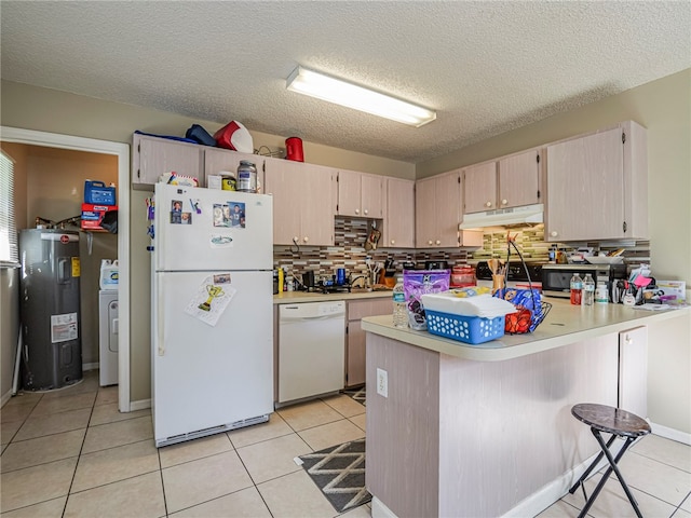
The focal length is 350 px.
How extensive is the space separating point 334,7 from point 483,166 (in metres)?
2.19

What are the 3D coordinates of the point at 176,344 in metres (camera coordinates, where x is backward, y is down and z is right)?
(-2.28, 0.56, -1.11)

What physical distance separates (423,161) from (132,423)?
13.2 ft

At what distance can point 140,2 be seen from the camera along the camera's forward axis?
1712 mm

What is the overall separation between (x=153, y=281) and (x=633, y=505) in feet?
9.58

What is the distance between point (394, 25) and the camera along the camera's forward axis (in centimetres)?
188

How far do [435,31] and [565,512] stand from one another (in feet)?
8.44

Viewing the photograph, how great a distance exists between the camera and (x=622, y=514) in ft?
5.49

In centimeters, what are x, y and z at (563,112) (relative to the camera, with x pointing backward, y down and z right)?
(-299, -126, 187)

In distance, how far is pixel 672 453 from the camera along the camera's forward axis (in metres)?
2.20

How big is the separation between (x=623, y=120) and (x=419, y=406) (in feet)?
8.97

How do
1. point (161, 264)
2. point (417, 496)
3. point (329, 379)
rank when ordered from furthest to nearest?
point (329, 379)
point (161, 264)
point (417, 496)

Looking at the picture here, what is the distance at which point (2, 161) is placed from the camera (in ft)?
9.84

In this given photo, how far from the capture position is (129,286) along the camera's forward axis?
2.86 m

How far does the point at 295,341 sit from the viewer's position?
9.41 feet

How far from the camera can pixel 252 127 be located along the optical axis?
3.31 metres

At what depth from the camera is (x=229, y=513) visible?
1.67 m

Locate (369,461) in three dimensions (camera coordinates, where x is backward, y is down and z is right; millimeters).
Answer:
(-1677, 978, 117)

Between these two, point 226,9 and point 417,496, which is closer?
point 417,496

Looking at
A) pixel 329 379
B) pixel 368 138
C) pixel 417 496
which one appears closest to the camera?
pixel 417 496

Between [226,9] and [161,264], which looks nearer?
[226,9]

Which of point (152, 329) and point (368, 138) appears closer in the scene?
point (152, 329)

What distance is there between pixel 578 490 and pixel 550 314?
0.94 metres
